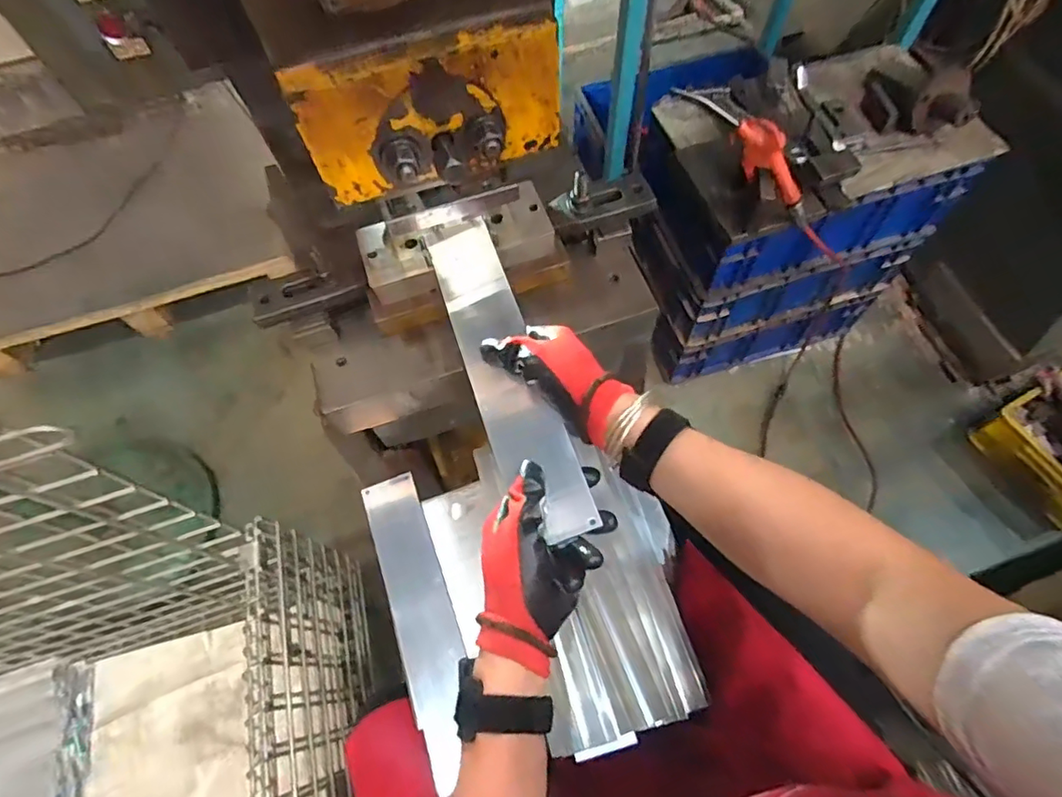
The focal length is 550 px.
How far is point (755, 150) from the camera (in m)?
0.734
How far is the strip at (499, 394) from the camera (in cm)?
48.1
